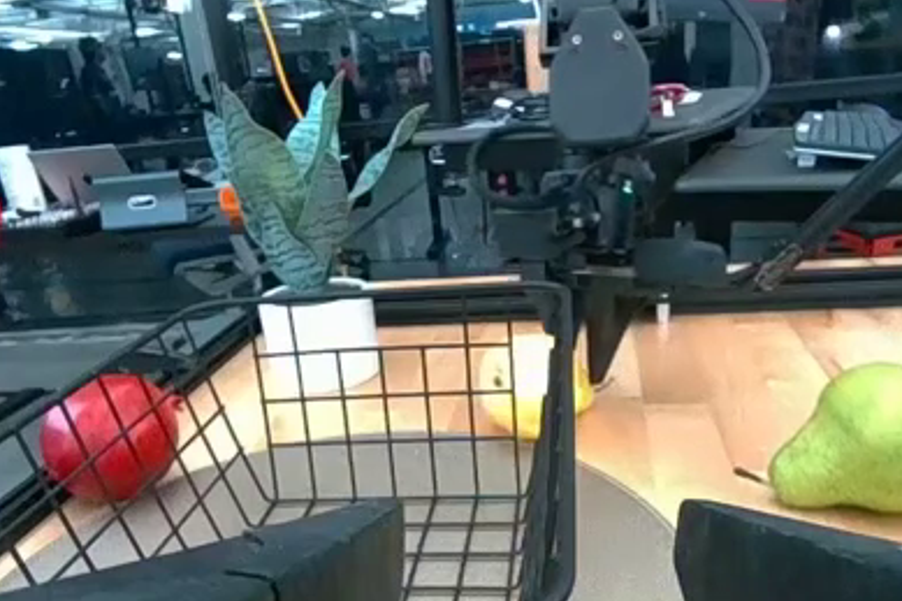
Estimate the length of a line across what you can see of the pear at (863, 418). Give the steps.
Physical span: about 7.6 cm
Edge pixels: (863, 365), (863, 507)
Apparent span = 507 - 365 = 142 px
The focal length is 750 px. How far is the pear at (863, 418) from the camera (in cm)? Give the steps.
Depth = focal length * physical span / apparent span = 750 * 7.6 / 142 = 40.1 cm
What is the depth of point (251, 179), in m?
0.57
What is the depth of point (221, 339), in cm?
71.4
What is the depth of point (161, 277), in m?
3.08
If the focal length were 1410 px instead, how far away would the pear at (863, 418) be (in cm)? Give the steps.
Depth = focal length * physical span / apparent span = 1410 * 7.6 / 142 = 75.5 cm
